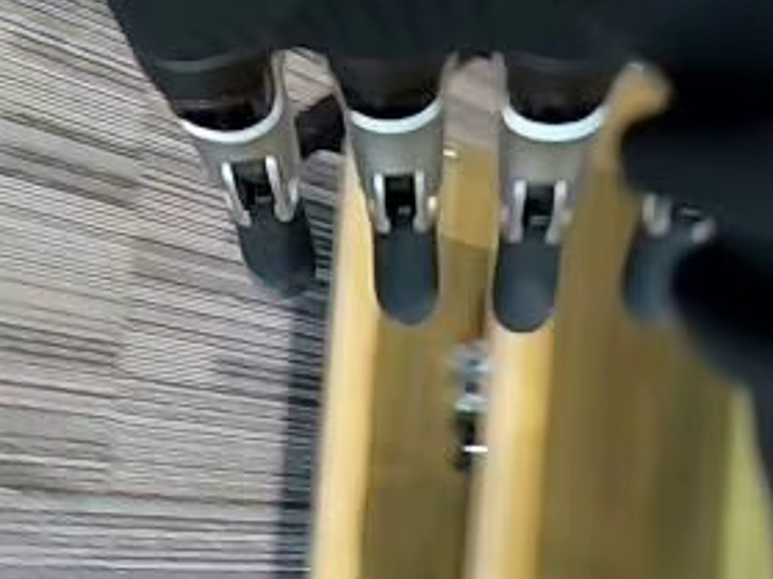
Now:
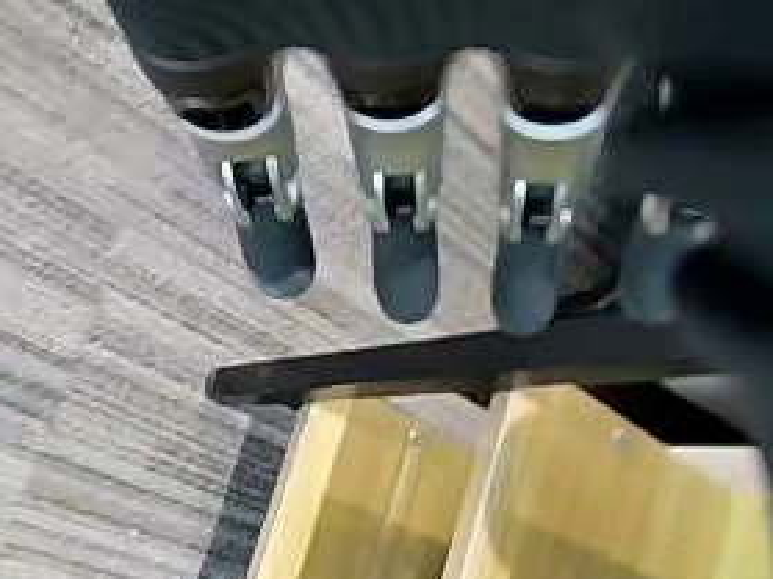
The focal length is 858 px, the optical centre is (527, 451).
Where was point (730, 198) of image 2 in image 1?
on the gripper
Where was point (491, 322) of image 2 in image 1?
[492, 73]
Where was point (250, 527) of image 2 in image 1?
[321, 283]
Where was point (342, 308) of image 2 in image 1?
hidden
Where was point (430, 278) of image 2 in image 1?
on the gripper
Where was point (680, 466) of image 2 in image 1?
hidden
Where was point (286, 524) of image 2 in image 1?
[355, 259]
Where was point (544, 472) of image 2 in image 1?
hidden
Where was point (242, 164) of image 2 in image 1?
on the gripper
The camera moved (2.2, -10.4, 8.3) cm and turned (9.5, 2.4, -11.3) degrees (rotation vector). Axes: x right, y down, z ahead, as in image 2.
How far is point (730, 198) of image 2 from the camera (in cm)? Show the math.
In image 1: it moves with the camera, so can't triangulate
Depth by eye ≈ 6.3 cm
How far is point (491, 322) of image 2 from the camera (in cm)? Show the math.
In image 1: (492, 73)
Lens distortion: small
Without the rotation = (492, 73) rotated by (-9.5, -2.4, 11.3) degrees = (516, 229)
Shift in y = 229 − 322 = -93 px
Pixels from centre = 229 − 451 = -222 px
Depth = (focal length × move down − pixels from centre × move ahead) / shift = (858 × (-10.4) − (-222) × 8.3) / (-93) = (-8923.2 − (-1842.6)) / (-93) = -7080.6 / (-93) = 76.1 cm
